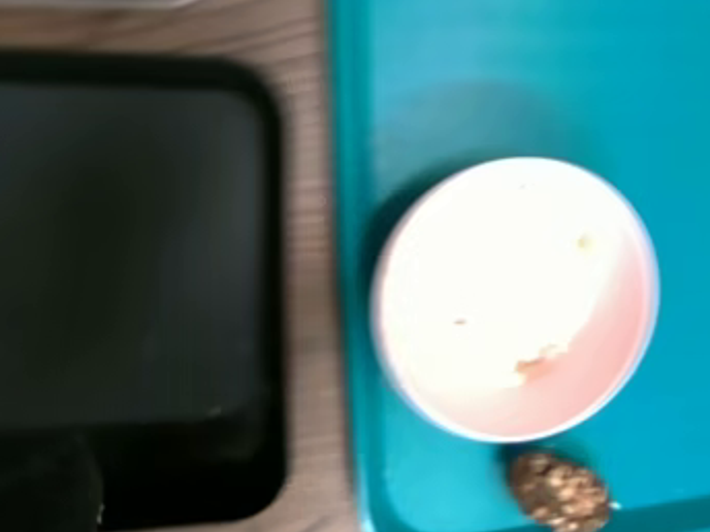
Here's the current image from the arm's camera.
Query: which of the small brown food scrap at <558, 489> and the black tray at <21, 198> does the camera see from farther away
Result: small brown food scrap
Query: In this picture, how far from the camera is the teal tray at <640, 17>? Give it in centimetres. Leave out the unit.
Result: 32.2
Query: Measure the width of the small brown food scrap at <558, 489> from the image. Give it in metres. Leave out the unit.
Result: 0.032
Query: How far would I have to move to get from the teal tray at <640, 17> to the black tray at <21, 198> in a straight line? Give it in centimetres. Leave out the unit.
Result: 28.8
